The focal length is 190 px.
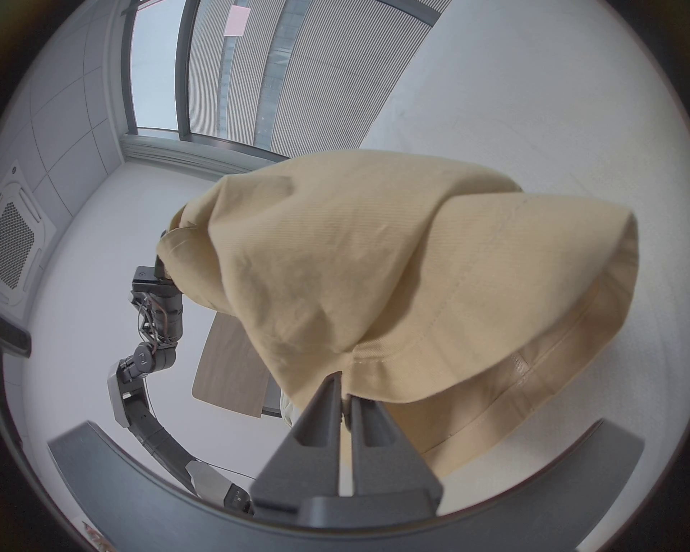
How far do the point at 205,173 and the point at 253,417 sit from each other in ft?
6.354

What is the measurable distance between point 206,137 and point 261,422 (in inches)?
91.17

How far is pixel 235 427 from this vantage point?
0.727m

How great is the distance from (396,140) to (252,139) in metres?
1.577

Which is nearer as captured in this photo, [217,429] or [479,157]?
[479,157]

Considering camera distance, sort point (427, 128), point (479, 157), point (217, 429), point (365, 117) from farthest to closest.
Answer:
point (365, 117), point (217, 429), point (427, 128), point (479, 157)

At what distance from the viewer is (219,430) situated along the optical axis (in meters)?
0.692

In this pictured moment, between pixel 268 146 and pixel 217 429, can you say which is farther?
pixel 268 146

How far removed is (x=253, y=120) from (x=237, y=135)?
0.241 metres

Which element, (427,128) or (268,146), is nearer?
(427,128)

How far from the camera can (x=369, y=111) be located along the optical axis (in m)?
1.063

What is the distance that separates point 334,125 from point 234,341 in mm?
1633

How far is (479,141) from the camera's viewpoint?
0.472 feet

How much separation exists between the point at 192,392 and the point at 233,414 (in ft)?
0.834

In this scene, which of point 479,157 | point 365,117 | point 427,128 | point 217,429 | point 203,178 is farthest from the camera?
point 203,178

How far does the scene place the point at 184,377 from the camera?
29.45 inches

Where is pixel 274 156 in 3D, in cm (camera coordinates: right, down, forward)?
(-61.1, -104.7, 140.4)

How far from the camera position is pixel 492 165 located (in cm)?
12.7

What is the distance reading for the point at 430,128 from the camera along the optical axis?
24.8 cm

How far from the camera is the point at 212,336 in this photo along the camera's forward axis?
88.3 cm

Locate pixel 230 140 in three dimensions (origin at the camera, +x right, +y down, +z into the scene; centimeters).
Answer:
(-104.7, -125.0, 131.2)

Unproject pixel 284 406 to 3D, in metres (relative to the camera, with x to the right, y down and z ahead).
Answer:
(-0.260, 0.567, 0.690)

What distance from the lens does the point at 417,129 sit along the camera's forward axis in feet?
0.967
